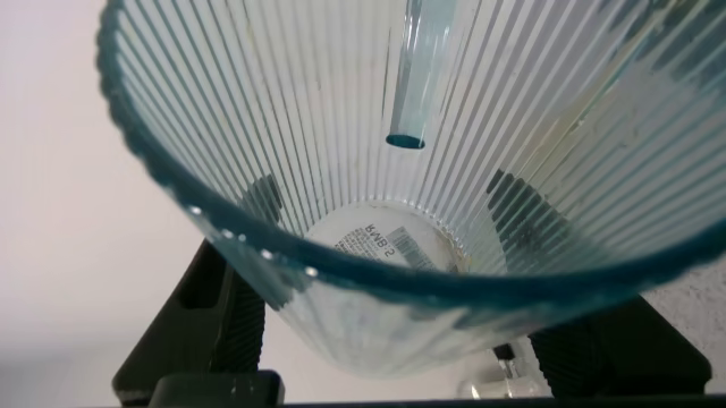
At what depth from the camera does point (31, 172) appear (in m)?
0.290

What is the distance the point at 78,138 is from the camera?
28.5 cm

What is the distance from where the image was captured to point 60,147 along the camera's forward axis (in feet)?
0.939

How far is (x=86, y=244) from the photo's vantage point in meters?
0.315

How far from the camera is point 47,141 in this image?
28.4 cm

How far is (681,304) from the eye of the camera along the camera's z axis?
317 millimetres

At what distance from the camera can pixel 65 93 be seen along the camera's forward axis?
10.77 inches

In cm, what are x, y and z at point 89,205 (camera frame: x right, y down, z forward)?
(-22.3, 0.3, 30.4)

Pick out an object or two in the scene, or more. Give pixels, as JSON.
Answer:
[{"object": "cup", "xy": [374, 227]}]

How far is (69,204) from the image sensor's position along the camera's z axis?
0.302 m
